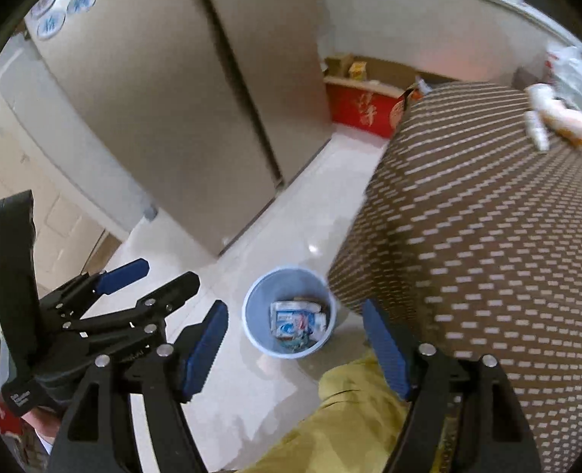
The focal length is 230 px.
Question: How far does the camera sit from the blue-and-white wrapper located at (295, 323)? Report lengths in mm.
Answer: 712 millimetres

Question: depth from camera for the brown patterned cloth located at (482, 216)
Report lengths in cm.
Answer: 11.7 centimetres

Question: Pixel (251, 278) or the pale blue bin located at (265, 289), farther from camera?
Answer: pixel (251, 278)

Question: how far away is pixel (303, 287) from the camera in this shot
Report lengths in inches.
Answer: 27.6 inches

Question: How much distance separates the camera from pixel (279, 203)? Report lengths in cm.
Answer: 108.0 centimetres

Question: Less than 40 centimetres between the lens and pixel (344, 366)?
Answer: yep

